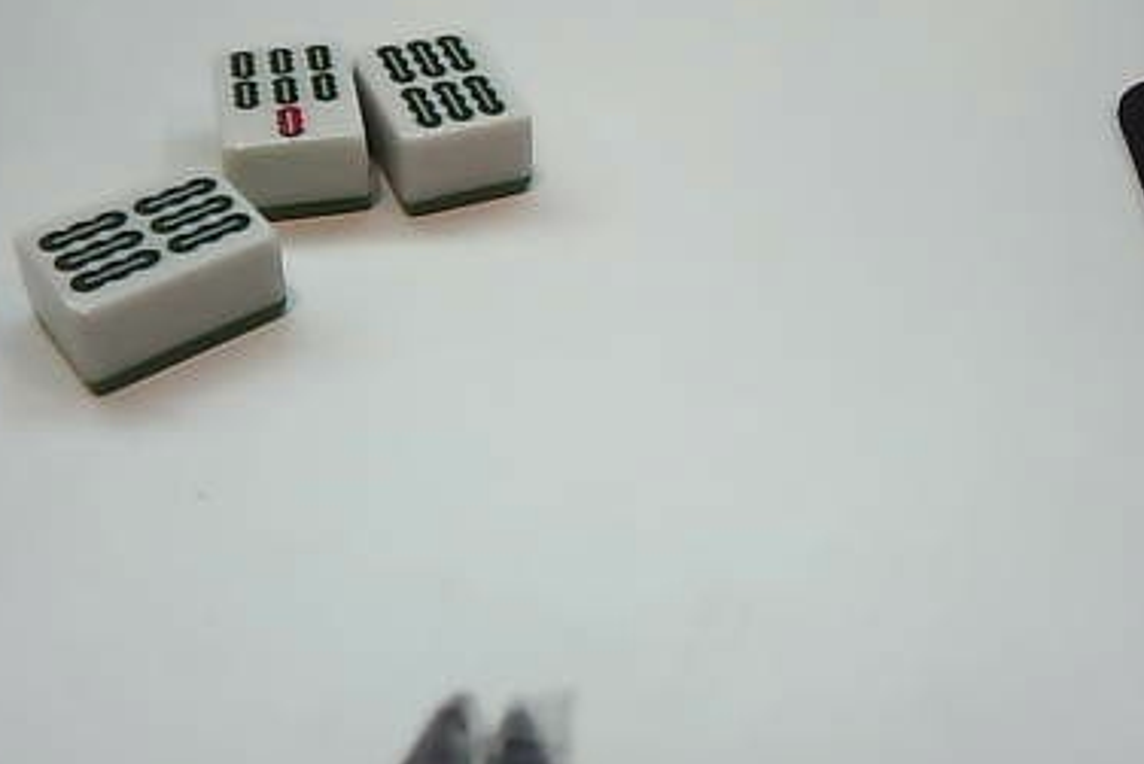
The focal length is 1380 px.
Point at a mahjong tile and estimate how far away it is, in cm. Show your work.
Location: (150, 275)
Edge pixels: (40, 322), (270, 226)
Span in the image = √((270 − 40)² + (322 − 226)²) = 249 px
Real span ≈ 4.8 cm
Depth = focal length × real span ÷ span in the image = 1380 × 4.8 ÷ 249 = 26.6 cm
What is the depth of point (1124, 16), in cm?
41.7
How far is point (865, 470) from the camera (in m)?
0.269
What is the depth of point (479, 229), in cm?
32.2
